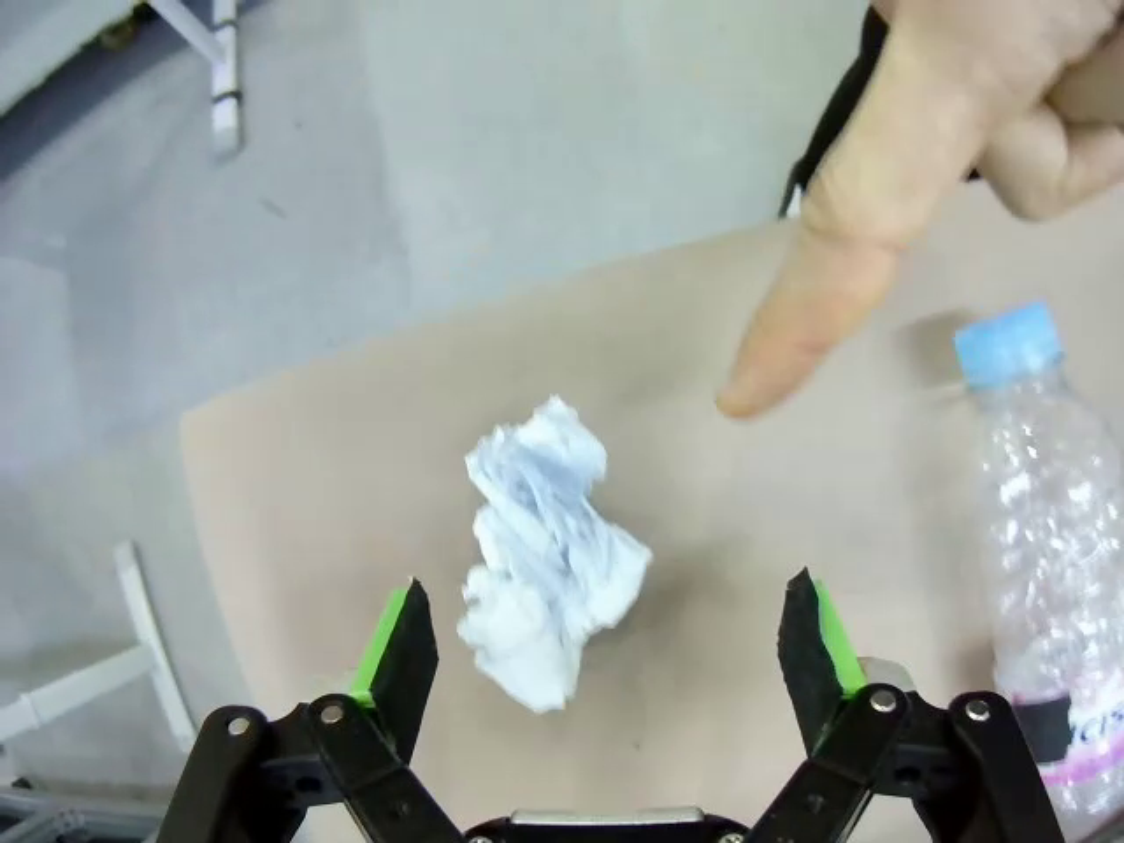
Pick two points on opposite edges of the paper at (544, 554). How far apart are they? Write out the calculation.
Actual size ~ 4.6 cm
Edges: (481, 552), (648, 559)
Size in pixels = sqrt((648 - 481)**2 + (559 - 552)**2) = 167 px
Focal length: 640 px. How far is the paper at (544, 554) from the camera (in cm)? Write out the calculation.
Distance = focal length * actual size / size in pixels = 640 * 4.6 / 167 = 17.6 cm
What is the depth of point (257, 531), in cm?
19.7
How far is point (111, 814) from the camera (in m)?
1.052
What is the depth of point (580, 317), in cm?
18.8
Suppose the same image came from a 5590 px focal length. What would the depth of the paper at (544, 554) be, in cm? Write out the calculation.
Distance = focal length * actual size / size in pixels = 5590 * 4.6 / 167 = 154.0 cm
